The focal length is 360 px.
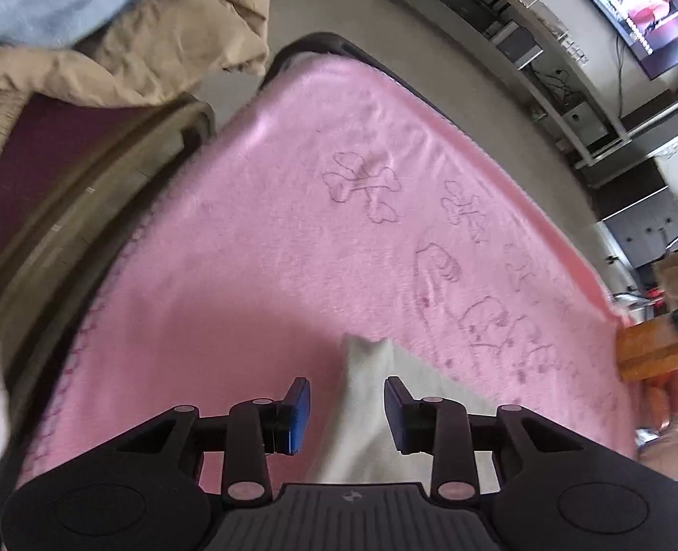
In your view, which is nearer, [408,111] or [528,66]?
[408,111]

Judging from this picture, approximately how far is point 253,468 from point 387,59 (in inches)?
57.77

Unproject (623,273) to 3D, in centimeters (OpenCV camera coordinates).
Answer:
(183.5, -5.0, 181.1)

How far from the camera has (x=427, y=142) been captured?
0.341m

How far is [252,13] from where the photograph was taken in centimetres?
20.7

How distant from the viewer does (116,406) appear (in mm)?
135

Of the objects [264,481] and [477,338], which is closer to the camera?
[264,481]

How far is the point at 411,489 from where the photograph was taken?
0.058 meters

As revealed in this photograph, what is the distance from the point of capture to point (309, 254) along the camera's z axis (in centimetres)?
22.1

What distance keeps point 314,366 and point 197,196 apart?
120 mm

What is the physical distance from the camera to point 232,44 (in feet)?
0.557

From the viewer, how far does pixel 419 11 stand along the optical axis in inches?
65.93

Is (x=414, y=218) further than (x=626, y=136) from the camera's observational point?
No

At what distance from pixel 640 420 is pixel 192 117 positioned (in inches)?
27.63

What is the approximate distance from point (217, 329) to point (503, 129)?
5.799ft

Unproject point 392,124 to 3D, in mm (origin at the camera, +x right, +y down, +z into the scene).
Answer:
(50, -146, 324)

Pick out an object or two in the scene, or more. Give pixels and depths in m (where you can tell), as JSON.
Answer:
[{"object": "cream cloth", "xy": [370, 419], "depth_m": 0.167}, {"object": "dark red seat", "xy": [51, 153]}, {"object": "pink towel", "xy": [278, 250], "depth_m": 0.212}]

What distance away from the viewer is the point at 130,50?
5.21 inches
